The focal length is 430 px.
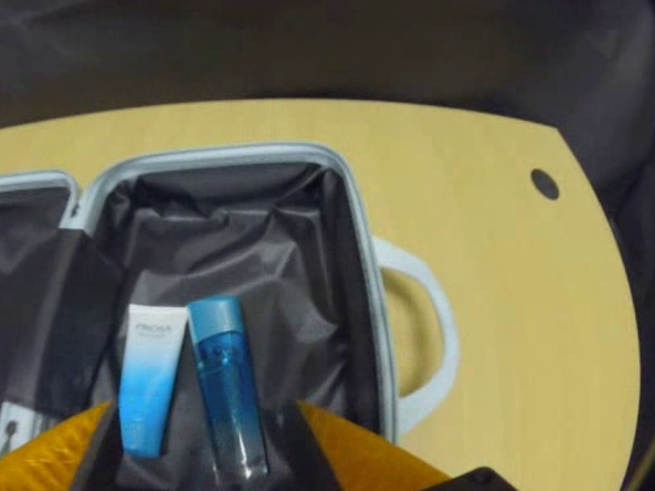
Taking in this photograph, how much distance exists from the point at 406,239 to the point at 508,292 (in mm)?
123

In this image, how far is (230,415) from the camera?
9.65 inches

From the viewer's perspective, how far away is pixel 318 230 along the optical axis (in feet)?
1.19

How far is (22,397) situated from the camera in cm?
18.2

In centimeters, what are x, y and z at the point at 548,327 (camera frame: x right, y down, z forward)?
(23.1, 8.5, 39.1)

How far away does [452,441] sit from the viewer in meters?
0.31

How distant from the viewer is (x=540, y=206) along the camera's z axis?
19.41 inches

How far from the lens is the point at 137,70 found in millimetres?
527

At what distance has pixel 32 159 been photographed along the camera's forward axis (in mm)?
435

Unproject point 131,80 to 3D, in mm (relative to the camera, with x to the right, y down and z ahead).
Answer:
(-265, -281, 543)

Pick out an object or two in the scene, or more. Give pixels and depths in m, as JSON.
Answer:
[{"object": "open suitcase", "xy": [219, 159], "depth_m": 0.325}, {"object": "white-and-blue tube", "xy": [151, 377], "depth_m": 0.255}, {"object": "table", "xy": [529, 307], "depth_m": 0.403}, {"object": "white handle", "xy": [424, 335], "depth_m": 0.371}, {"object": "blue bottle", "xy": [227, 394], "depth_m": 0.252}]

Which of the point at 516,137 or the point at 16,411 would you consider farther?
the point at 516,137

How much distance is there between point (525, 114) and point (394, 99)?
9.59 inches

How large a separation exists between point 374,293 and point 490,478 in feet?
0.63

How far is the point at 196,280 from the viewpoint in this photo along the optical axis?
318 millimetres

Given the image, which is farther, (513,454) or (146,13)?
(146,13)

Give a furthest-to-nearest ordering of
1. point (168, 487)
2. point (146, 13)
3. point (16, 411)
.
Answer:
point (146, 13)
point (168, 487)
point (16, 411)

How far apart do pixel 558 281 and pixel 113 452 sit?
45.4 cm
